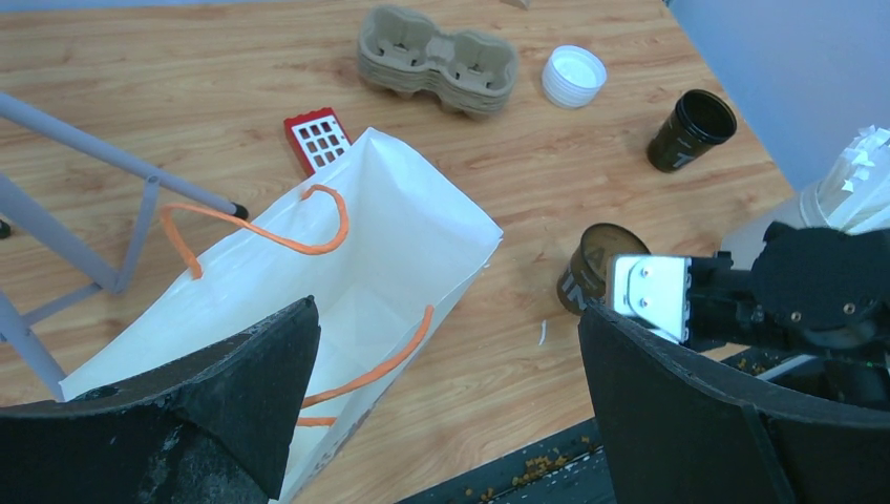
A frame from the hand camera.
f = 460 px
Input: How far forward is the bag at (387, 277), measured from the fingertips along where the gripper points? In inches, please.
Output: 7.2 in
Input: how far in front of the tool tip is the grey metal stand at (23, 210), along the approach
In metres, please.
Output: 0.139 m
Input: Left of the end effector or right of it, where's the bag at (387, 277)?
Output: Left
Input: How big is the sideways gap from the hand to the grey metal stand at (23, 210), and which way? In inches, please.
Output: Left by 11.7 in
